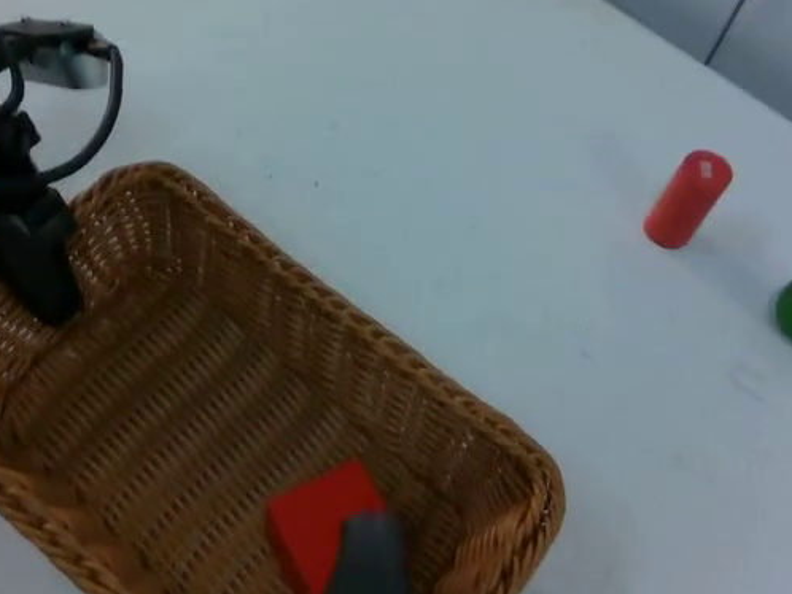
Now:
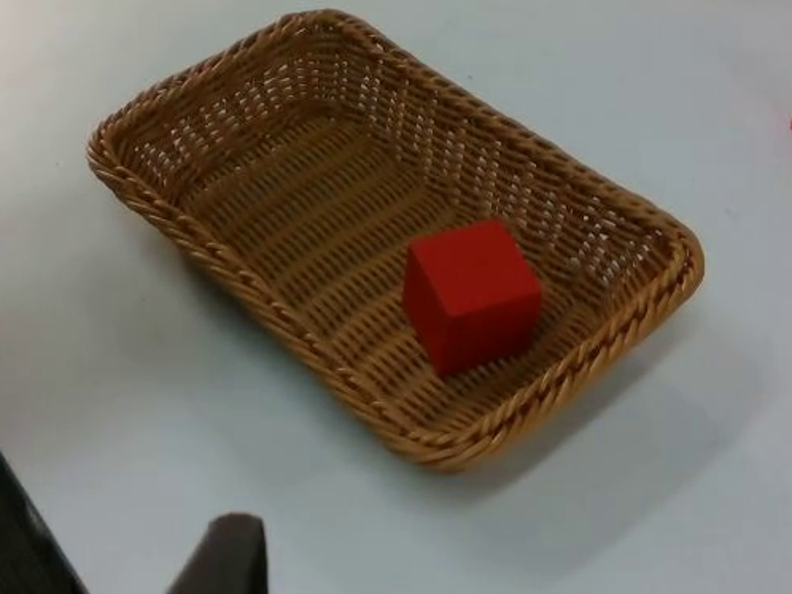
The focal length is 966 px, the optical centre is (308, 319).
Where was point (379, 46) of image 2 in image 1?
[214, 214]
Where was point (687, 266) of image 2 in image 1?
[549, 507]
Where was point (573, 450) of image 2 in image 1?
out of view
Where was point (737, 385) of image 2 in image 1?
[596, 580]
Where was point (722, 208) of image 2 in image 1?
[577, 348]
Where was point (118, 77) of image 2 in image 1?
out of view
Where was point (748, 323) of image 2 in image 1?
[605, 498]
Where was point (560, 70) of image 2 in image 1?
[408, 169]
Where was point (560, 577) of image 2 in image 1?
out of view
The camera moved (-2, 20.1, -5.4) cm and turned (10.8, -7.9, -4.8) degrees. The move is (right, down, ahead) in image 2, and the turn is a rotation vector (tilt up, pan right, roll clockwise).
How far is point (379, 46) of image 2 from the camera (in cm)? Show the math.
In image 1: (214, 214)
Lens distortion: small
Without the rotation = (214, 214) rotated by (-10.8, 7.9, 4.8) degrees = (349, 395)
Shift in y = 395 - 46 = 349 px
Pixels from centre = 395 - 319 = 76 px
Depth = (focal length * move down - pixels from centre * move ahead) / shift = (966 * 20.1 - 76 * (-5.4)) / 349 = (19416.6 - (-410.4)) / 349 = 19827 / 349 = 56.8 cm
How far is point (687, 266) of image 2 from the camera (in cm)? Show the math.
In image 1: (549, 507)
Lens distortion: small
Without the rotation = (549, 507) rotated by (-10.8, 7.9, 4.8) degrees = (690, 748)
Shift in y = 748 - 266 = 482 px
Pixels from centre = 748 - 319 = 429 px
Depth = (focal length * move down - pixels from centre * move ahead) / shift = (966 * 20.1 - 429 * (-5.4)) / 482 = (19416.6 - (-2316.6)) / 482 = 21733.2 / 482 = 45.1 cm
